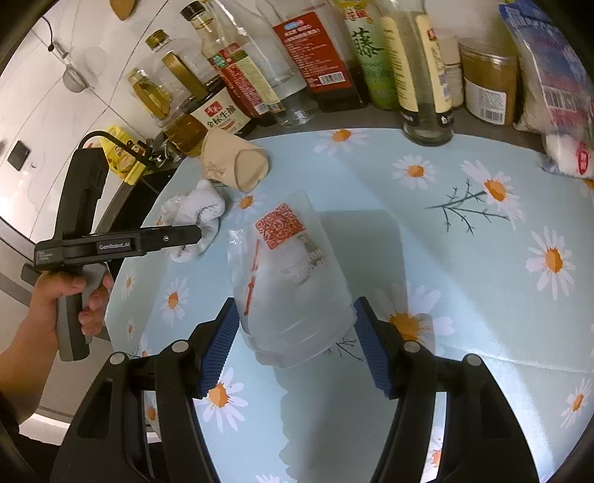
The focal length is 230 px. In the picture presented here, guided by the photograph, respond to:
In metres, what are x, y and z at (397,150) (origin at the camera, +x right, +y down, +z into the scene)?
(0.097, -0.091, 0.187)

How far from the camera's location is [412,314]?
125 mm

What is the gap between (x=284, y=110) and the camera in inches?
10.28

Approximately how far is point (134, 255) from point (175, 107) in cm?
33.9

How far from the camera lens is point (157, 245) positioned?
0.563 feet

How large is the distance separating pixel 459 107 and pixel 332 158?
0.17 metres

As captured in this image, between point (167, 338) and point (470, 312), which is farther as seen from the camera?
point (167, 338)

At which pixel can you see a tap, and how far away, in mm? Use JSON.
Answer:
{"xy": [111, 141], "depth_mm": 504}

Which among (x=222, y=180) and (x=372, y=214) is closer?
(x=372, y=214)

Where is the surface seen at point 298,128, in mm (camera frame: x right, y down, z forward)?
(6, -161, 283)

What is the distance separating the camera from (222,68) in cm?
23.3

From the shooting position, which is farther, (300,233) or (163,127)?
(163,127)

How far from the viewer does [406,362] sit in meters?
0.07

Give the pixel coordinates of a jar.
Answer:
(489, 85)

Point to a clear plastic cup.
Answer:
(289, 282)

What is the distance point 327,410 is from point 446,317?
96mm

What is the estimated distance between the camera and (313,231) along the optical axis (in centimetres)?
10.4

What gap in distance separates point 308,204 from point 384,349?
0.07 meters

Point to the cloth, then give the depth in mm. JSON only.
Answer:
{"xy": [200, 211], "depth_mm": 224}

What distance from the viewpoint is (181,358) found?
67 millimetres

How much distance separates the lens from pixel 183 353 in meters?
0.07
